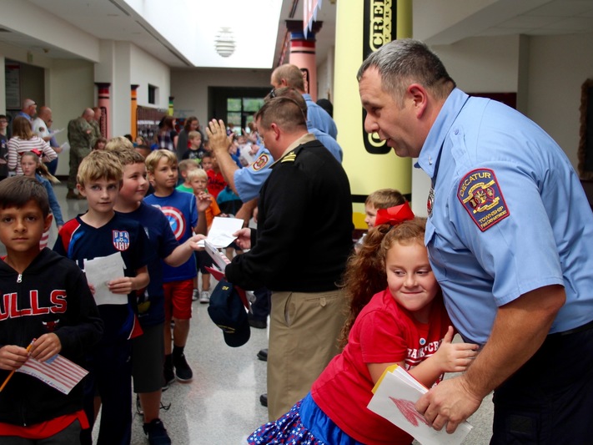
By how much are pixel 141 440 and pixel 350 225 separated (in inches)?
65.2

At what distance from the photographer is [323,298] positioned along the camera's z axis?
298cm

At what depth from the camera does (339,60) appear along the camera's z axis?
16.8 ft

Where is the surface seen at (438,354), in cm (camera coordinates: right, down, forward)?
(36, 34, 173)

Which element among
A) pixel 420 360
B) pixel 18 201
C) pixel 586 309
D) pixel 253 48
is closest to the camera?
pixel 586 309

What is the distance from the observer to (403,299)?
190cm

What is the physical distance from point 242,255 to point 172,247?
680 millimetres

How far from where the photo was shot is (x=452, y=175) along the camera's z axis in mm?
1620

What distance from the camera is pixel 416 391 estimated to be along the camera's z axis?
168 cm

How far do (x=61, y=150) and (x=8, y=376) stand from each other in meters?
10.3

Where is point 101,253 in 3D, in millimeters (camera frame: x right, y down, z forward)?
(-866, 137, 3031)

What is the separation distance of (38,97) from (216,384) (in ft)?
57.5

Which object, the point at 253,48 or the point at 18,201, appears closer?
the point at 18,201

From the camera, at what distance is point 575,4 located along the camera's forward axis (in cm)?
675

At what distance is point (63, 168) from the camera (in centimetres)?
1956

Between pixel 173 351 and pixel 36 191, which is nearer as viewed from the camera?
pixel 36 191

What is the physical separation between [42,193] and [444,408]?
171cm

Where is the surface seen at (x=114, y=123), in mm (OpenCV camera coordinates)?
(-5191, -2811, 19504)

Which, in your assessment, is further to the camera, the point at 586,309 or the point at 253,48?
the point at 253,48

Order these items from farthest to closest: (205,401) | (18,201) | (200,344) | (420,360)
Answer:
(200,344) → (205,401) → (18,201) → (420,360)

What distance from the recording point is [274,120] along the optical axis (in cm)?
310

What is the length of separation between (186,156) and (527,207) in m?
9.12

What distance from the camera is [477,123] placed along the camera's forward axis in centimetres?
164
